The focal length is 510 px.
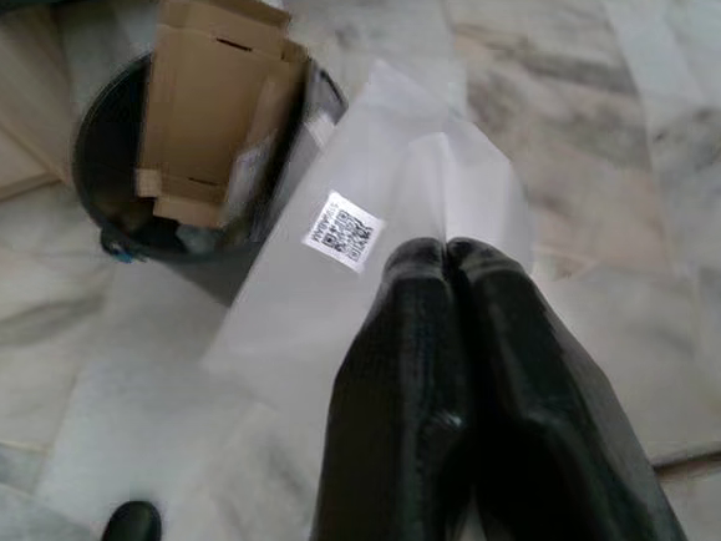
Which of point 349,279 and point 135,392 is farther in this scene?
point 135,392

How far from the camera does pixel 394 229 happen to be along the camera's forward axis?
126 mm

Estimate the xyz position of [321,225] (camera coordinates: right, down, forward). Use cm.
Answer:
(-1.0, -1.2, 12.8)

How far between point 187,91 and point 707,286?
818 millimetres

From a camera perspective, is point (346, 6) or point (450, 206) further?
point (346, 6)

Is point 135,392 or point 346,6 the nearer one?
point 135,392

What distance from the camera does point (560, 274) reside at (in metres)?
0.79

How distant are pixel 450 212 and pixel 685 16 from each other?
1.11 meters

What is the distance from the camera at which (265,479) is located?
2.195ft

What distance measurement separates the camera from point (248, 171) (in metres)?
0.52

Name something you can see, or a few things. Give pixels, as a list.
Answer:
- translucent plastic bag (343, 299)

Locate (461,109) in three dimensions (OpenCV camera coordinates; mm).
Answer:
(178, -286, 874)

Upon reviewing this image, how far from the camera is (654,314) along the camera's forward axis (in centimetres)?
77.6

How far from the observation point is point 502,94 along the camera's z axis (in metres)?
0.88

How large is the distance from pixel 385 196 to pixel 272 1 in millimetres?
917

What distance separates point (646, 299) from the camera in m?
0.78

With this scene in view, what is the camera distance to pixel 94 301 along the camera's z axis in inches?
30.44

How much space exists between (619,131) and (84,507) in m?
1.00
